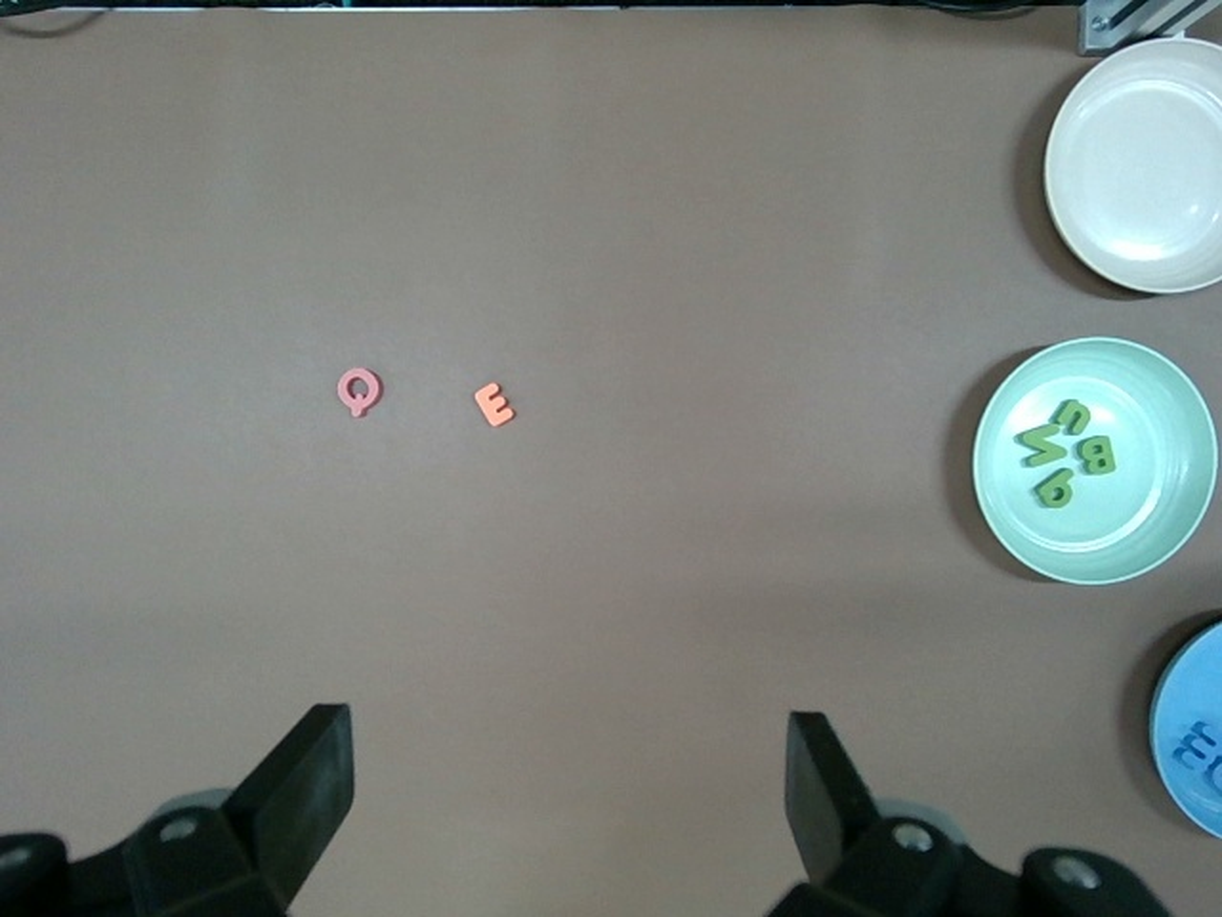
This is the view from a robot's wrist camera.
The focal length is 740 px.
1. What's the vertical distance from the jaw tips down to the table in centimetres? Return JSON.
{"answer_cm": 44.7}
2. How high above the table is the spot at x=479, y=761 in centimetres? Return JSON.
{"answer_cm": 0.0}
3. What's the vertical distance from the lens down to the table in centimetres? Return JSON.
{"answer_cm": 61.0}
